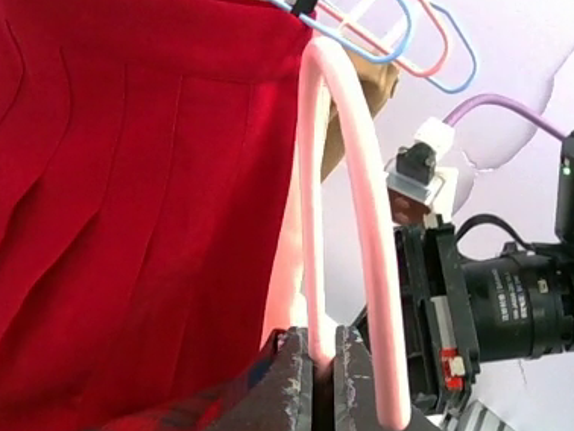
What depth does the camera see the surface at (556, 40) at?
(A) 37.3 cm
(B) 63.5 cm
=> (B) 63.5 cm
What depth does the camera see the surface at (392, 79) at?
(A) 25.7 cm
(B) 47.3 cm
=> (B) 47.3 cm
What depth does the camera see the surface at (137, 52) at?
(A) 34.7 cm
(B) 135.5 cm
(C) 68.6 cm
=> (A) 34.7 cm
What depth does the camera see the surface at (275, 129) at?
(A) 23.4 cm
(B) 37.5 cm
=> (B) 37.5 cm
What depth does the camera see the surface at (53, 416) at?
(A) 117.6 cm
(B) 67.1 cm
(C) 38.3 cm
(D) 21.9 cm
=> (C) 38.3 cm
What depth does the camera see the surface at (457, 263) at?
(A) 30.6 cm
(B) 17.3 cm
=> (A) 30.6 cm
